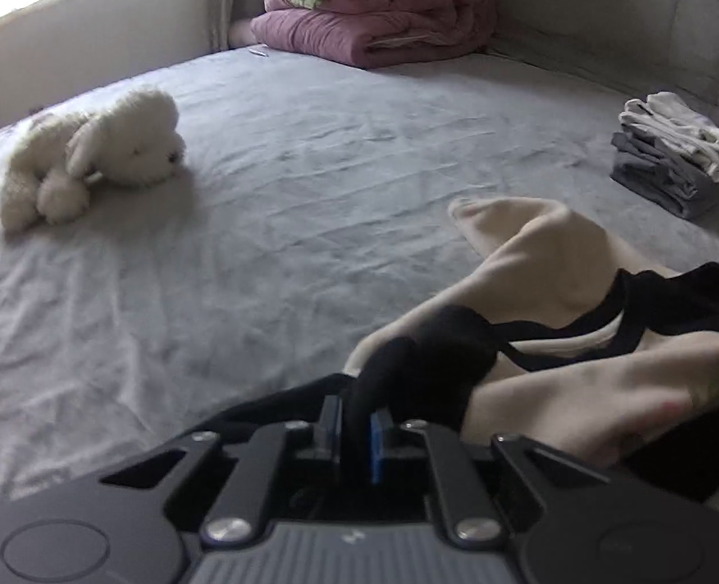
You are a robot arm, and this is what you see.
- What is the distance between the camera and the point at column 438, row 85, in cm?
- ~75.5 centimeters
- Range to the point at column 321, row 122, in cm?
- ~59.5 centimeters
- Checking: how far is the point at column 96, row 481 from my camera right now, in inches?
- ~2.6 inches
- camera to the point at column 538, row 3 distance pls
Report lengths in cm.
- ~88.7 centimeters
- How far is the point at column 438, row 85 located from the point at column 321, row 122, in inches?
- ~12.0 inches
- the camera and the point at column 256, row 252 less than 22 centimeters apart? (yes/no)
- No
